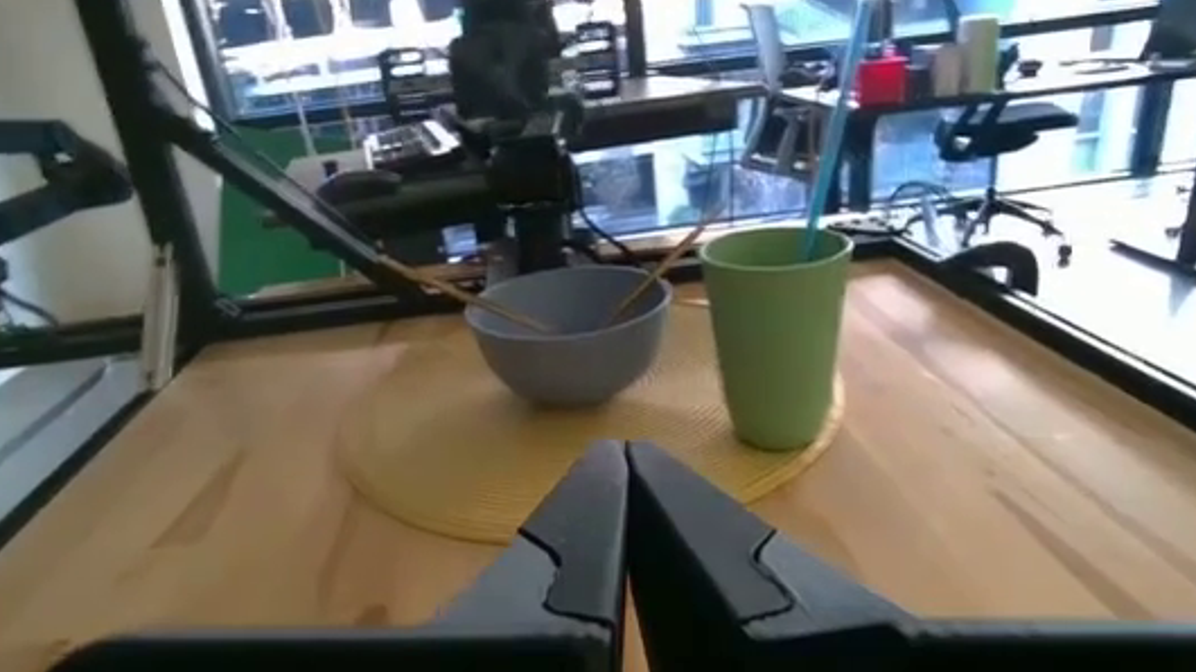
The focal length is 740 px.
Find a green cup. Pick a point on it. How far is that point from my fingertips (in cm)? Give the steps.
Where the fingertips would meet: pixel (633, 468), depth ~ 10.9 cm
Green cup: pixel (775, 337), depth ~ 40.8 cm
Ahead = object depth - fingertip depth = 40.8 - 10.9 = 29.9 cm
Right of the fingertips ~ 10.8 cm
Down from the fingertips ~ -2.2 cm
Distance = sqrt(ahead**2 + right**2 + down**2) = sqrt(29.9**2 + 10.8**2 + (-2.2)**2) = 31.9 cm
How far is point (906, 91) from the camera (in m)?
2.26
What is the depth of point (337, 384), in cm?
61.7
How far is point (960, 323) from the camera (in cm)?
59.7
